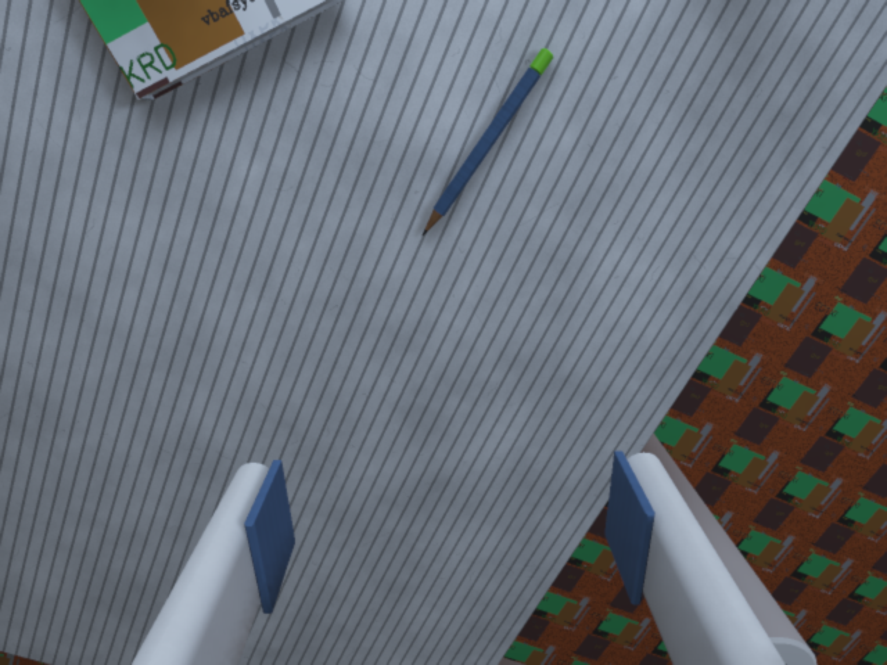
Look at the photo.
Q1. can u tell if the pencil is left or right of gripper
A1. right

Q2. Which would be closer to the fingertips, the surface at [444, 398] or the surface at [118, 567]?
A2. surface at [444, 398]

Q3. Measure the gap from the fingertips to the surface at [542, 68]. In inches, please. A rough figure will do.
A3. 10

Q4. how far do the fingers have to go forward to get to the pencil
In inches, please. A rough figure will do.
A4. 10

